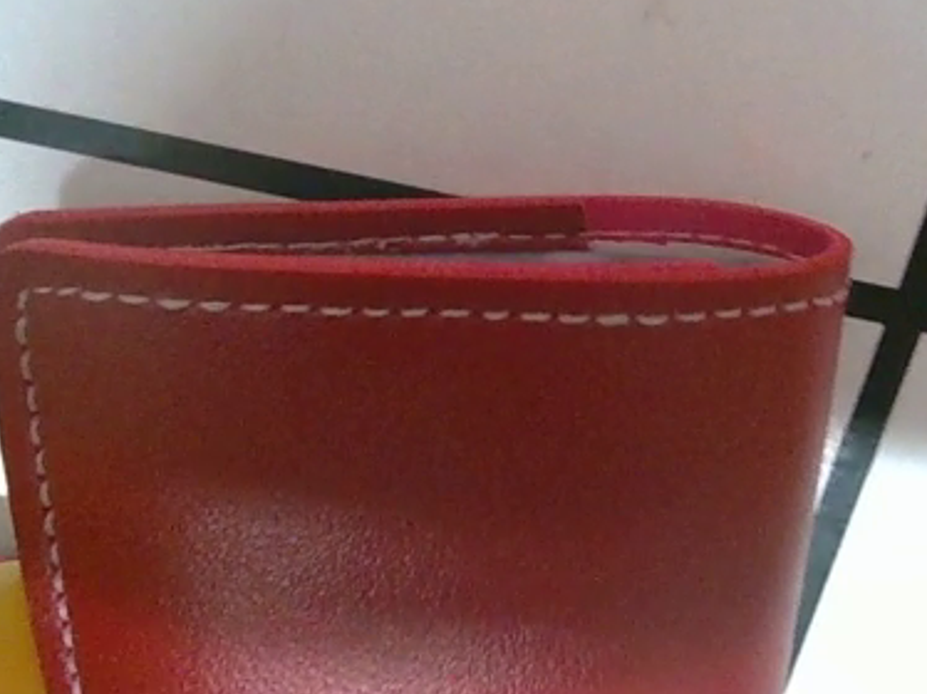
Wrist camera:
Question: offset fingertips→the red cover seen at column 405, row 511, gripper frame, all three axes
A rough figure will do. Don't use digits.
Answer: left one centimetre, up two centimetres, back one centimetre

